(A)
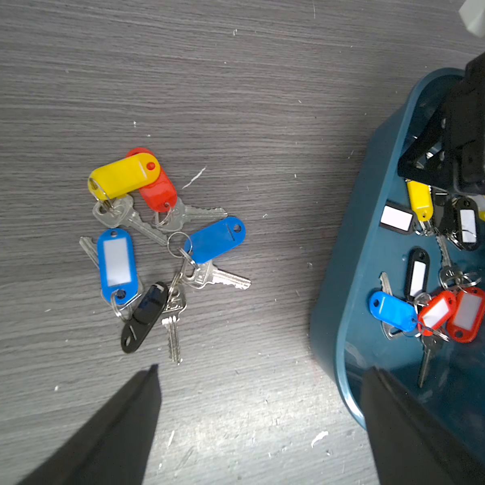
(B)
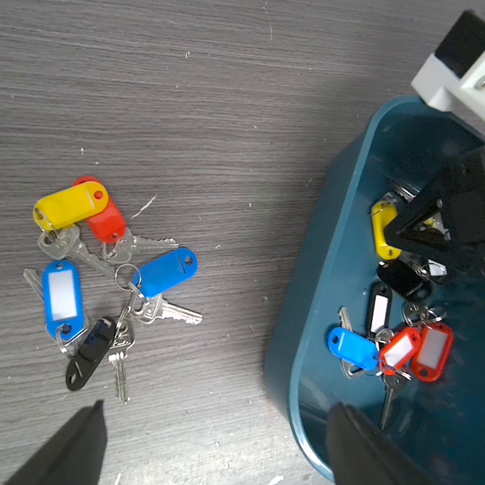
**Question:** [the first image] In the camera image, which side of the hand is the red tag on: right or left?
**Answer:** right

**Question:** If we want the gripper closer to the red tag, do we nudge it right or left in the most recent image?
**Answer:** left

